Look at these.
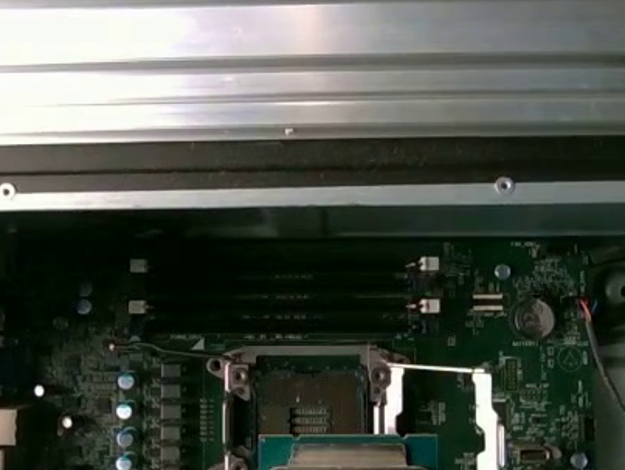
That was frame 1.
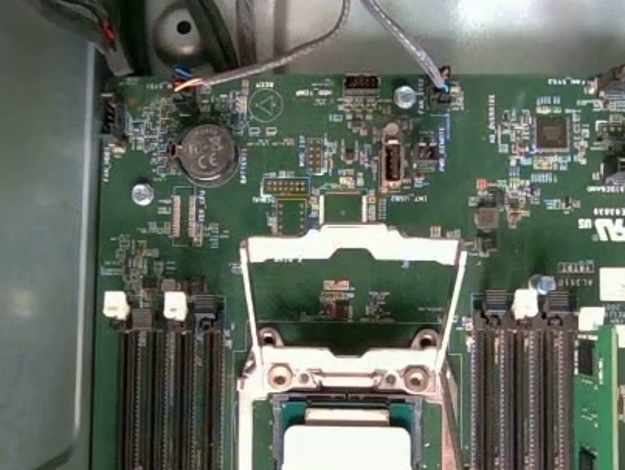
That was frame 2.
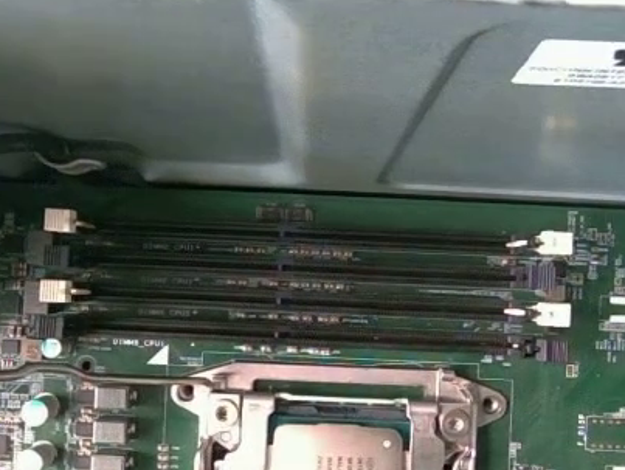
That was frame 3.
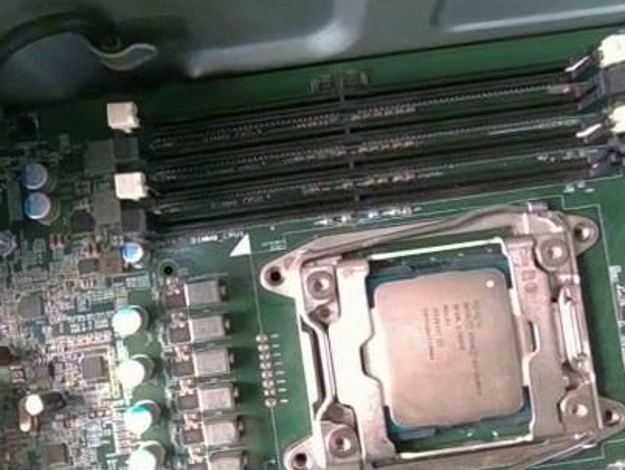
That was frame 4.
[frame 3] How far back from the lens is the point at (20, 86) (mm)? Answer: 123 millimeters
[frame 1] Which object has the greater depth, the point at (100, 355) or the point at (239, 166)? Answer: the point at (100, 355)
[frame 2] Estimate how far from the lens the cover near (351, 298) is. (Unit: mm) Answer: 217 millimeters
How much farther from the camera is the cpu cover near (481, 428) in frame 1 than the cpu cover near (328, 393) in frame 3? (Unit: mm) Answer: 117 millimeters
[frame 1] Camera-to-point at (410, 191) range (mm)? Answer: 167 millimeters
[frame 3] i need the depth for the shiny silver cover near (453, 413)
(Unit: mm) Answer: 180 millimeters
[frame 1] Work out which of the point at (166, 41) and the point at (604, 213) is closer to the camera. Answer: the point at (604, 213)
